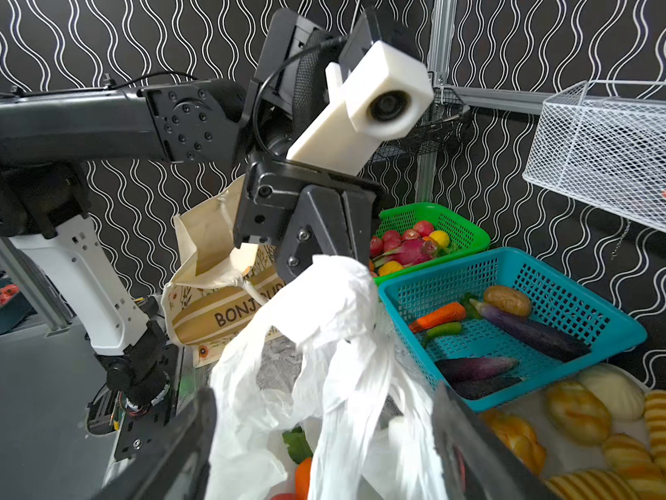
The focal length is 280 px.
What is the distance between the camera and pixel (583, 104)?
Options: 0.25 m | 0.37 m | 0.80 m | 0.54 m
0.37 m

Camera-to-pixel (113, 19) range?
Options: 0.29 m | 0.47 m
0.47 m

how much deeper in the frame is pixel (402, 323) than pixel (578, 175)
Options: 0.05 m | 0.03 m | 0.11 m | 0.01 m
0.11 m

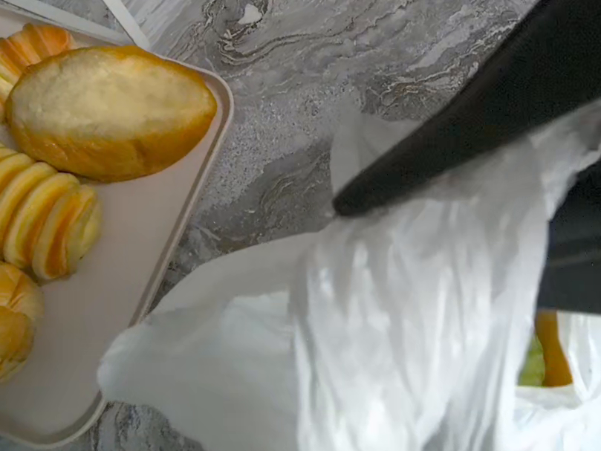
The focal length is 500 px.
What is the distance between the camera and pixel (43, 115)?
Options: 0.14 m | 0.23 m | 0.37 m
0.37 m

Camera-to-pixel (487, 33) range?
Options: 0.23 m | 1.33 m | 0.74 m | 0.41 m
0.41 m

